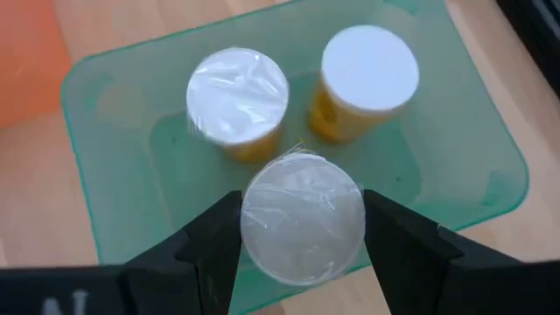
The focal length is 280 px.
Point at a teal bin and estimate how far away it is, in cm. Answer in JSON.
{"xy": [438, 158], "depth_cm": 18.5}
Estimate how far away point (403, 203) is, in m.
0.182
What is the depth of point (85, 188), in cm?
17.8
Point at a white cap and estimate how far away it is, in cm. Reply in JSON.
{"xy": [238, 83], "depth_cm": 12.3}
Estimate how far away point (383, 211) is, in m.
0.086
